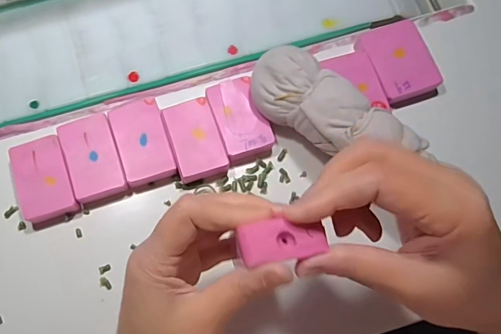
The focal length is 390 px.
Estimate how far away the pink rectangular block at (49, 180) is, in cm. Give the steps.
Endpoints: (28, 142), (53, 220)
Real span ~ 7.1 cm
Span in the image = sqrt((53 - 28)**2 + (220 - 142)**2) = 82 px
Depth = focal length * real span / span in the image = 390 * 7.1 / 82 = 33.8 cm
